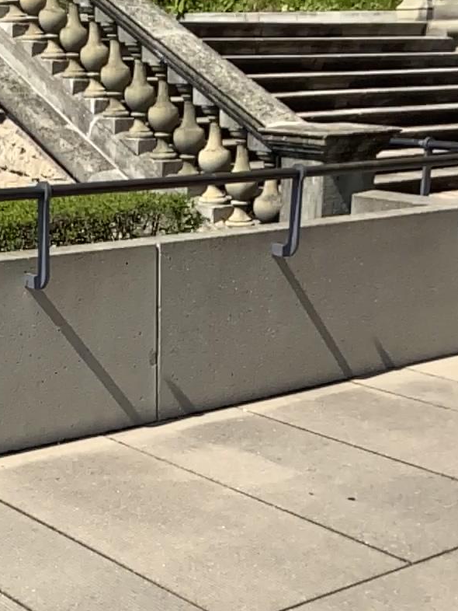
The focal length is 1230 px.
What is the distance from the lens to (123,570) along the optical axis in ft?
12.2

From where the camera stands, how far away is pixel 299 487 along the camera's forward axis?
175 inches

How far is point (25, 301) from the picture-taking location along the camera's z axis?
188 inches

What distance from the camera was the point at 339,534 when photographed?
4.04m

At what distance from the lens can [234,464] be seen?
469cm

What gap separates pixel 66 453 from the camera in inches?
188
